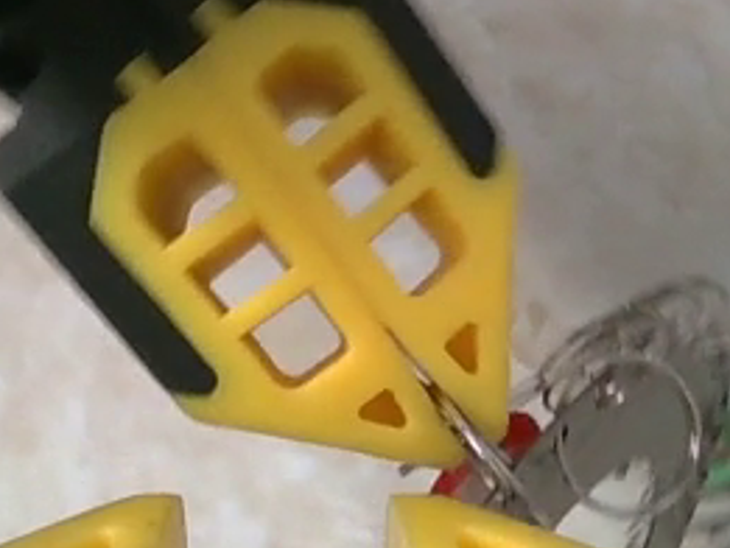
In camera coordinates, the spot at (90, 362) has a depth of 15.6 inches.
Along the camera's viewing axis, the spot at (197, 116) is 4.8 inches out.
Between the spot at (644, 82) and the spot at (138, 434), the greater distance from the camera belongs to the spot at (644, 82).
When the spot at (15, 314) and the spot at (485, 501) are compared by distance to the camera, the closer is the spot at (485, 501).
